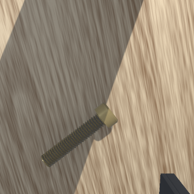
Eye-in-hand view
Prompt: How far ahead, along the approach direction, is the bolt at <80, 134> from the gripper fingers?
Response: 0.126 metres or so.

